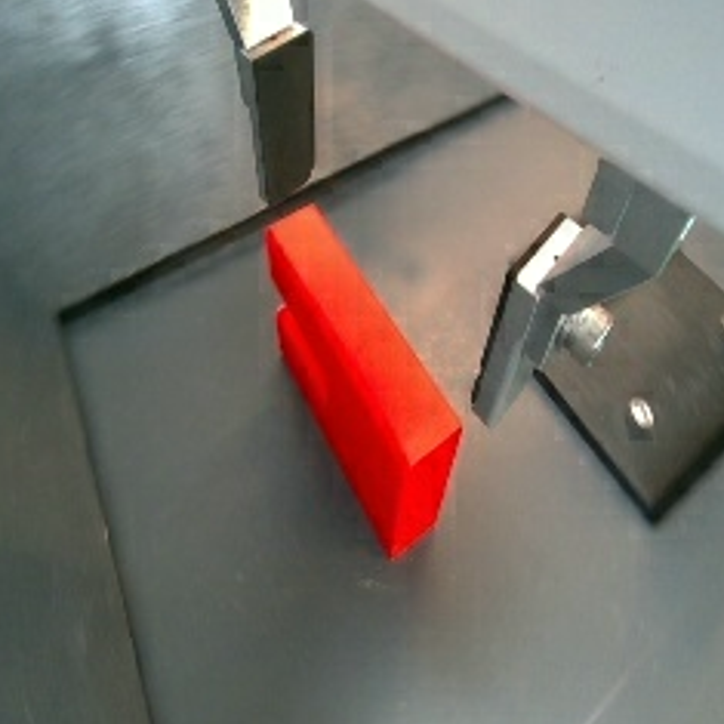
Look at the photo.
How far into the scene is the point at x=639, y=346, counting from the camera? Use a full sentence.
In camera coordinates, the point at x=639, y=346 has a depth of 25 centimetres.
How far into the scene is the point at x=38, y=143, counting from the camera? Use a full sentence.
In camera coordinates, the point at x=38, y=143 has a depth of 24 centimetres.
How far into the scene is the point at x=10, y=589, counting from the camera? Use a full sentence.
In camera coordinates, the point at x=10, y=589 has a depth of 15 centimetres.
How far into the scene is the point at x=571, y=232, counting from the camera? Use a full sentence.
In camera coordinates, the point at x=571, y=232 has a depth of 11 centimetres.
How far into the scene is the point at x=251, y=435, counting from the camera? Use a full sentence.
In camera coordinates, the point at x=251, y=435 has a depth of 23 centimetres.
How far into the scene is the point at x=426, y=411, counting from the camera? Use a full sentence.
In camera coordinates, the point at x=426, y=411 has a depth of 16 centimetres.
